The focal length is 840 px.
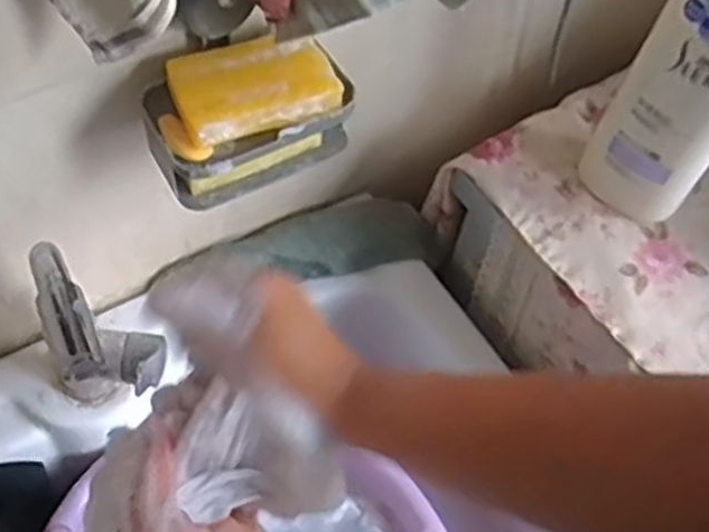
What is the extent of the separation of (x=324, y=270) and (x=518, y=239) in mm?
182

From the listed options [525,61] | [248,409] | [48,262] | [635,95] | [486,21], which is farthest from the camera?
[525,61]

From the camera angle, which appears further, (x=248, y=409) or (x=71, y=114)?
(x=71, y=114)

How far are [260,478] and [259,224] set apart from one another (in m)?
0.40

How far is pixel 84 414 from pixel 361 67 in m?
0.39

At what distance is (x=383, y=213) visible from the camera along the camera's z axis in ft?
2.73

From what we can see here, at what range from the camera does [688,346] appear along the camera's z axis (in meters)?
0.68

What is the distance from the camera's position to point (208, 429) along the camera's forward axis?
0.39m

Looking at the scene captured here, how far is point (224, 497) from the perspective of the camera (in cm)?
41.2

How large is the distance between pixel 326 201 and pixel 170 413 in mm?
427

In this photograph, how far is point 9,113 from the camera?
1.778 feet

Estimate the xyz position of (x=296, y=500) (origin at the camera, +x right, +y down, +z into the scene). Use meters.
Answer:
(-0.030, 0.118, 0.420)

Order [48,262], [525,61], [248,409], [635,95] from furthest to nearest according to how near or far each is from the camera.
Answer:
[525,61] → [635,95] → [48,262] → [248,409]

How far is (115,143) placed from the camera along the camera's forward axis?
62.2 cm

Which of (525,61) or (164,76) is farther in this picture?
(525,61)

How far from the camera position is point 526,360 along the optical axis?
771mm

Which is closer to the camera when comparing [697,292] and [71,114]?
[71,114]

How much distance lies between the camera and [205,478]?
0.40 m

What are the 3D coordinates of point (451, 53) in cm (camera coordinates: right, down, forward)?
(8.4, -18.9, 78.5)

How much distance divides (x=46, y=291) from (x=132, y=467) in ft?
0.57

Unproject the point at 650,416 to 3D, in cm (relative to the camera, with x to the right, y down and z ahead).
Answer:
(11.1, 5.8, 33.9)

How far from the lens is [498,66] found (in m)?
0.83

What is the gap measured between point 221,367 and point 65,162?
0.28 metres
